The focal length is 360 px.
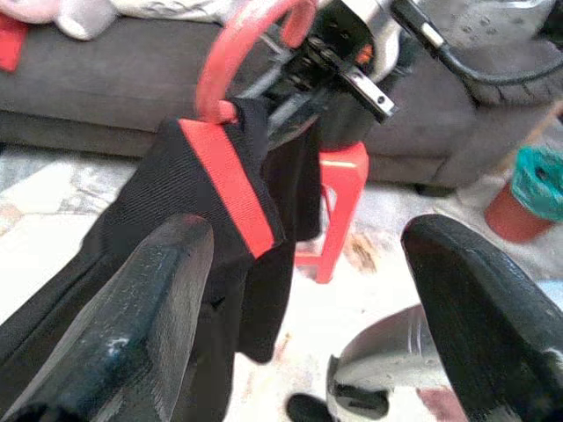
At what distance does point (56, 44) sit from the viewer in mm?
834

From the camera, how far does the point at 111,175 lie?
1.074 m

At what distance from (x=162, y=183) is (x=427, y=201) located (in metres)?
1.257

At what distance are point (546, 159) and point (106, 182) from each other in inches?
55.27

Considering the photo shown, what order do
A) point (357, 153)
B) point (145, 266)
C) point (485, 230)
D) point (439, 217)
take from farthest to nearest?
point (485, 230)
point (357, 153)
point (439, 217)
point (145, 266)

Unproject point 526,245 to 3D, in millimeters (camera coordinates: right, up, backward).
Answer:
(845, -122, -1230)

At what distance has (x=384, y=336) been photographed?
39.1cm

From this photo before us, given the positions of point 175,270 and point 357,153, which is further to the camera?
point 357,153

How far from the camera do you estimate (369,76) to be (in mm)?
228

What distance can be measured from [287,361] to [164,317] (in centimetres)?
85.3

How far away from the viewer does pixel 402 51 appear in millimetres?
237

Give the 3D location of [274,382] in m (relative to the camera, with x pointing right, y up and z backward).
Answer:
(-0.023, -0.397, -0.812)

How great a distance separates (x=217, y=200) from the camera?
0.520ft

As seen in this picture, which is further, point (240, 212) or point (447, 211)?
point (447, 211)

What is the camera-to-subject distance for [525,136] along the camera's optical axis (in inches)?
41.96

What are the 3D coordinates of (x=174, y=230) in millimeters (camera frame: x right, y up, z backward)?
(-26, -5, -85)

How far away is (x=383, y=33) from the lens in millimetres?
204

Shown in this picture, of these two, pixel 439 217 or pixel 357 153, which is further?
pixel 357 153

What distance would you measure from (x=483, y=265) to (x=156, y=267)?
6.4 cm

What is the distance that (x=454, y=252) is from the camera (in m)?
0.076

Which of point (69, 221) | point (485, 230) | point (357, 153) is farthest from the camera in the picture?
point (485, 230)

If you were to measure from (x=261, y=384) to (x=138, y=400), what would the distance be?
83.7 centimetres

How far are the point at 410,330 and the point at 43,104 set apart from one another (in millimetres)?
984
